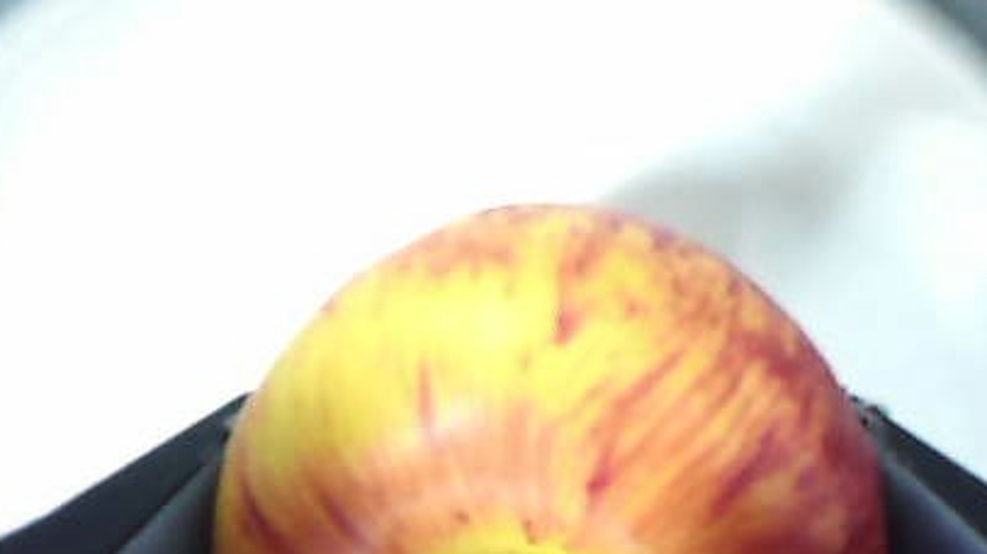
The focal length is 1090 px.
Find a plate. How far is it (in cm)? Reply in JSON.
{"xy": [343, 54], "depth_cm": 17.5}
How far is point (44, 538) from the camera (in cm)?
9.1
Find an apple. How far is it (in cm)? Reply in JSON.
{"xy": [550, 467], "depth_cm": 9.3}
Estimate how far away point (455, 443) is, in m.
0.093
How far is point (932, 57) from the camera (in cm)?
15.7
